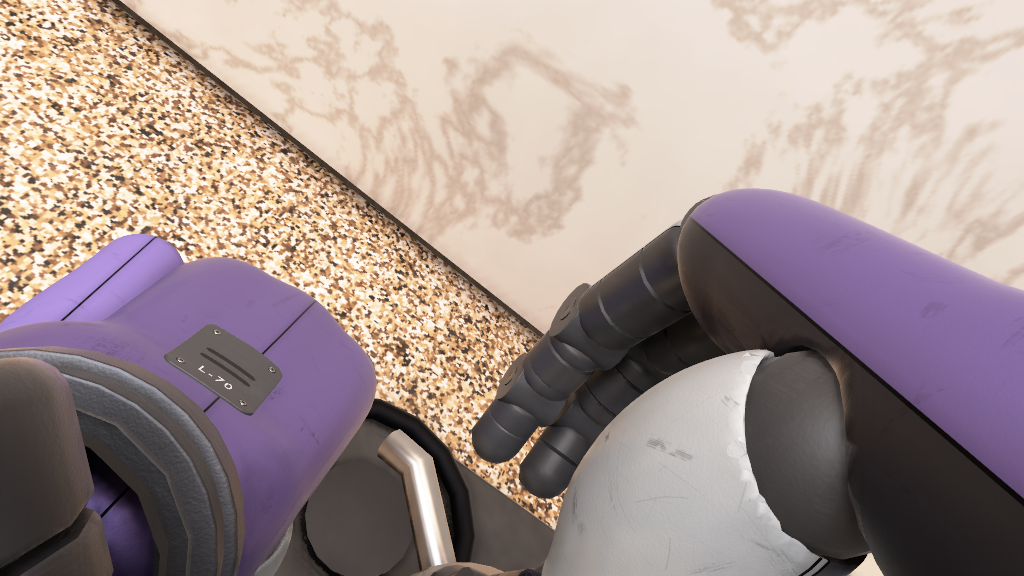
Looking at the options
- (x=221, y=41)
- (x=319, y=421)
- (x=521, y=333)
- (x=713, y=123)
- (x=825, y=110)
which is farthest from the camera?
(x=521, y=333)

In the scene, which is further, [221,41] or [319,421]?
[221,41]

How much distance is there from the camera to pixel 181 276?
27.0cm

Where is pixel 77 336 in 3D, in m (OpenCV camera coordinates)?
(-0.129, 0.014, 0.196)

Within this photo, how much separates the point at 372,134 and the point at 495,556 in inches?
17.84

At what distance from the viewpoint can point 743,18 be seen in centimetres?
52.4

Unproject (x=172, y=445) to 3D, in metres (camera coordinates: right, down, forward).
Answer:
(-0.075, 0.035, 0.145)

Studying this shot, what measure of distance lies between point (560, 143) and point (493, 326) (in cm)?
25.6

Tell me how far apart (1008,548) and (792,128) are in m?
0.546

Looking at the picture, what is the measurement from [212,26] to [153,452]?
674mm

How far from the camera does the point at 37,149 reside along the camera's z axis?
595 mm

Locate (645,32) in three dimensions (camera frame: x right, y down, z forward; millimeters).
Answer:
(113, -216, 555)

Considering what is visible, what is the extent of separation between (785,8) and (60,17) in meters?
0.704

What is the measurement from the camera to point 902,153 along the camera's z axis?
1.802 ft

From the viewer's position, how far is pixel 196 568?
0.477 feet

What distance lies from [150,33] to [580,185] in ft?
1.684

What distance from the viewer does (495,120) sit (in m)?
0.653

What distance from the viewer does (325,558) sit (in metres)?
0.536

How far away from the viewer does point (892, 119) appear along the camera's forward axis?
0.535m

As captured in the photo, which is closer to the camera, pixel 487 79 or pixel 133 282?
pixel 133 282

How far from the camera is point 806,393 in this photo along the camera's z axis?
11.8 cm

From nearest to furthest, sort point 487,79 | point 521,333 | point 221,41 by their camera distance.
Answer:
point 487,79 < point 221,41 < point 521,333

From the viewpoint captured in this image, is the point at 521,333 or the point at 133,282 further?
the point at 521,333
